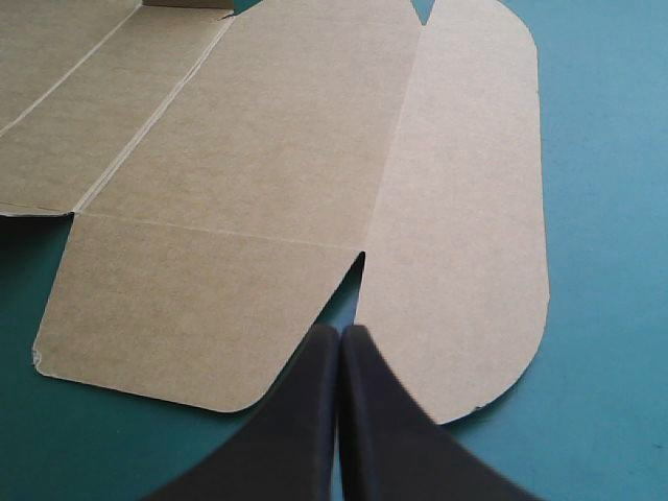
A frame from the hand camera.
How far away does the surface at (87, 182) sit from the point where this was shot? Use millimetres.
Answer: Its depth is about 338mm.
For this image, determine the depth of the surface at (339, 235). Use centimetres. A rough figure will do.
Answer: Depth: 31cm.
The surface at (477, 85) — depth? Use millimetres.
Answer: Close to 416mm.
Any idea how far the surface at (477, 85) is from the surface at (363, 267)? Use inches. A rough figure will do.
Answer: Just about 8in.
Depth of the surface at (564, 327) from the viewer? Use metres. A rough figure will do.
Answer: Somewhere near 0.27m.
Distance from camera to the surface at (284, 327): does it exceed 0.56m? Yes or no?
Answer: No.
